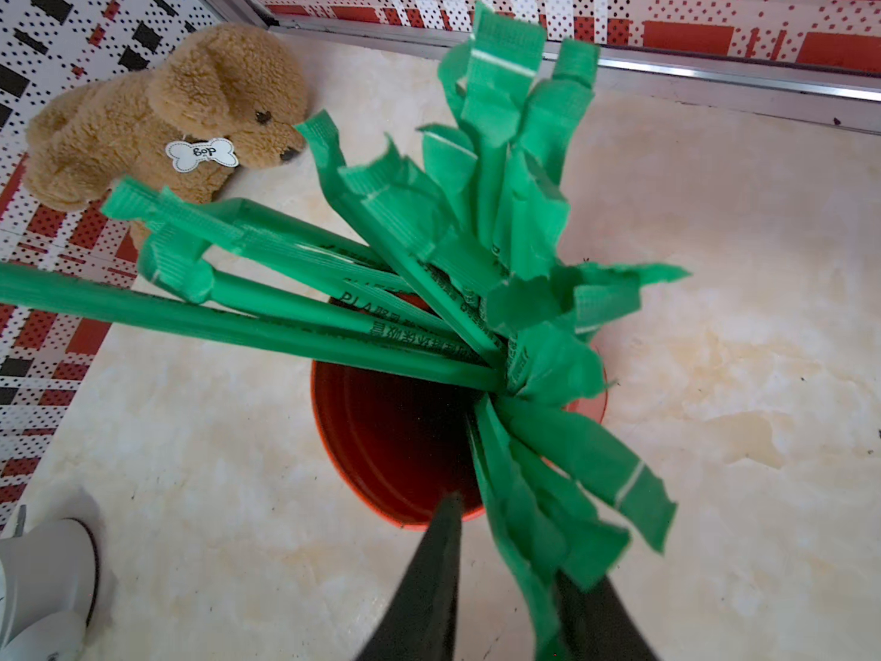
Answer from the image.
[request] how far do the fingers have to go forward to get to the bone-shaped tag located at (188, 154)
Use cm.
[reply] 31.7 centimetres
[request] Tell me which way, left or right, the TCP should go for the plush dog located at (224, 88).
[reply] left
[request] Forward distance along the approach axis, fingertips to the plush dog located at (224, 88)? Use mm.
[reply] 309 millimetres
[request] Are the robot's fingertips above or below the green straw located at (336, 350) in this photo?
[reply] below
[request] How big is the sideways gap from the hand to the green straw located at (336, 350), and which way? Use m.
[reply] left: 0.061 metres
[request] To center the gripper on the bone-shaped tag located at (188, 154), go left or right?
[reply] left
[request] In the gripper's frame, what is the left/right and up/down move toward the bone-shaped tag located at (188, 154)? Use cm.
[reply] left: 28.2 centimetres / up: 3.3 centimetres
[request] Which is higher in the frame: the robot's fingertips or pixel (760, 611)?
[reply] the robot's fingertips
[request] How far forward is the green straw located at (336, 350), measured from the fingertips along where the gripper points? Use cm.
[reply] 6.5 centimetres
